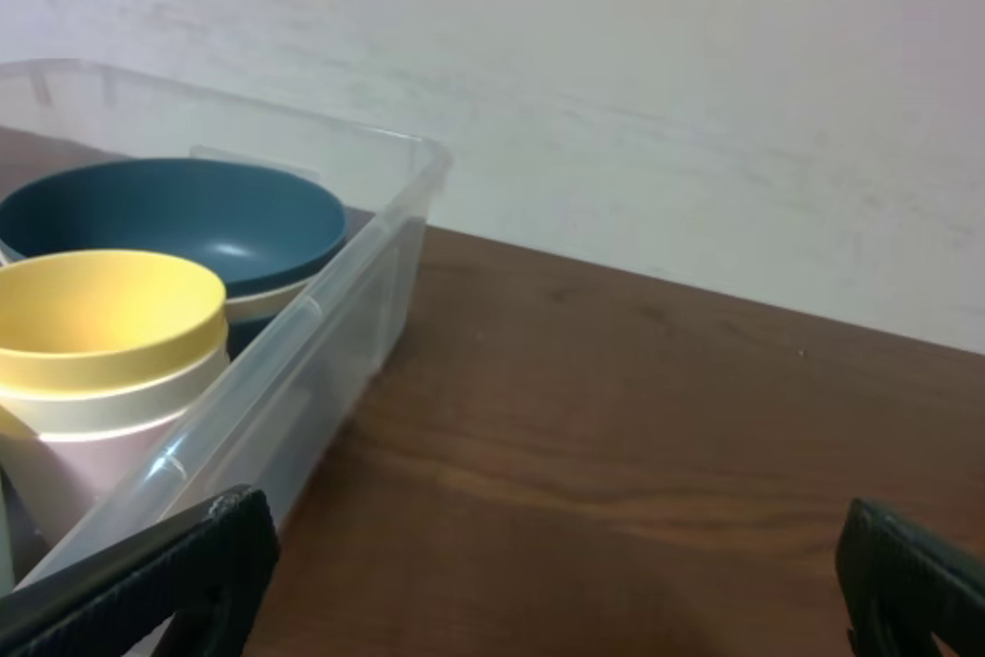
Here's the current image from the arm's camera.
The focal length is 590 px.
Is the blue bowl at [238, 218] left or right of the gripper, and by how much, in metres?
My estimate is 0.203 m left.

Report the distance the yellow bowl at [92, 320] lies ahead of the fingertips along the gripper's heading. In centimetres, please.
11.8 cm more.

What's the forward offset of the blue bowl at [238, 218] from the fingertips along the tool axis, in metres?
Around 0.303 m forward.

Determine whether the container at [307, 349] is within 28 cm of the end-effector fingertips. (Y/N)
Y.

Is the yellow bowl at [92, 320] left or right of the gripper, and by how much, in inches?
I'd say 6.4 in left.

